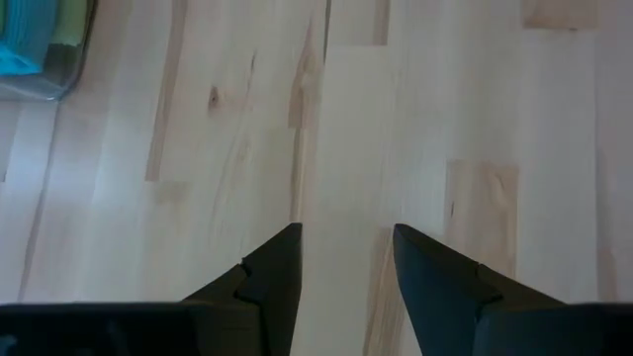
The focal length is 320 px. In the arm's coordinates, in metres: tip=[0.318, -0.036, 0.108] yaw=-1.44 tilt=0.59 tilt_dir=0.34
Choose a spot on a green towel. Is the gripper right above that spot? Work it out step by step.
Green towel: at (69, 33)
Spot straight below the gripper: (358, 245)
Error right in the picture ≈ -0.227 m
Error up in the picture ≈ 0.172 m
Picture right, in the arm's axes = (cos(yaw), sin(yaw)) = (cos(-1.44), sin(-1.44)) = (0.130, -0.991)
Picture up, in the arm's axes = (-sin(yaw), cos(yaw)) = (0.991, 0.130)
Move = error right × picture right + error up × picture up = -0.227 × (0.130, -0.991) + 0.172 × (0.991, 0.130) = (0.141, 0.247) m
Goal = tip + move = (0.318, -0.036) + (0.141, 0.247) = (0.459, 0.211) m
Distance to move = √(0.141² + 0.247²) = 0.284 m
Lined up (within 0.02 m)? 0.284 ≥ 0.02, so no
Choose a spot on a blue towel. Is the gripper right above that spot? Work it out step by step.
Blue towel: at (23, 19)
Spot straight below the gripper: (358, 245)
Error right in the picture ≈ -0.226 m
Error up in the picture ≈ 0.157 m
Picture right, in the arm's axes = (cos(yaw), sin(yaw)) = (cos(-1.44), sin(-1.44)) = (0.130, -0.991)
Picture up, in the arm's axes = (-sin(yaw), cos(yaw)) = (0.991, 0.130)
Move = error right × picture right + error up × picture up = -0.226 × (0.130, -0.991) + 0.157 × (0.991, 0.130) = (0.126, 0.244) m
Goal = tip + move = (0.318, -0.036) + (0.126, 0.244) = (0.444, 0.208) m
Distance to move = √(0.126² + 0.244²) = 0.275 m
Lined up (within 0.02 m)? 0.275 ≥ 0.02, so no
